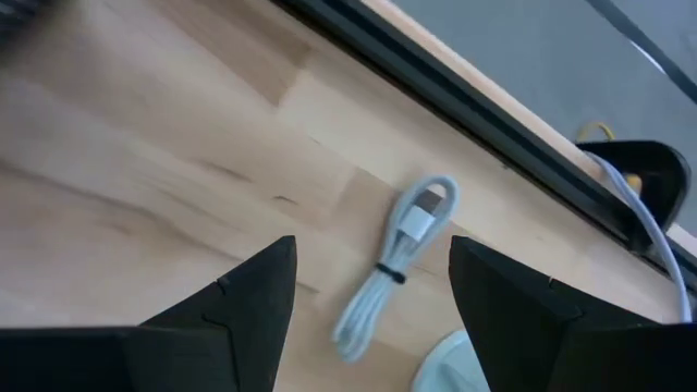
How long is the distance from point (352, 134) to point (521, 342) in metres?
0.154

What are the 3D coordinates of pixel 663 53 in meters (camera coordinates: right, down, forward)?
(1.371, -0.603, 1.521)

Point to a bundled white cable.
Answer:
(394, 267)

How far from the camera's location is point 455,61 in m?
0.212

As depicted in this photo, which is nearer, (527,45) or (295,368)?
(295,368)

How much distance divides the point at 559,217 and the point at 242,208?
8.74 inches

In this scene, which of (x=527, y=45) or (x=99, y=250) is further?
(x=527, y=45)

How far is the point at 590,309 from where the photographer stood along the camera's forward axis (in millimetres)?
64

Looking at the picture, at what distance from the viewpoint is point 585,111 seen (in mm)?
1412

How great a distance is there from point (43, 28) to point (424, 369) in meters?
0.272

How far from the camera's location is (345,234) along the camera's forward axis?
0.686 ft

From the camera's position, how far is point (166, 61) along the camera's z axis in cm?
17.7

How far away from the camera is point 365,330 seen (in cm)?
19.7

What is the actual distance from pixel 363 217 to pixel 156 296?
0.118 m

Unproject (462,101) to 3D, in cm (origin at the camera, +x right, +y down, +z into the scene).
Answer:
(6.9, -5.5, 21.1)

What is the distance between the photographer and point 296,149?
199mm

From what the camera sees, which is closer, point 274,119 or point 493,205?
point 274,119

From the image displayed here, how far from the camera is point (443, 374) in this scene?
216mm
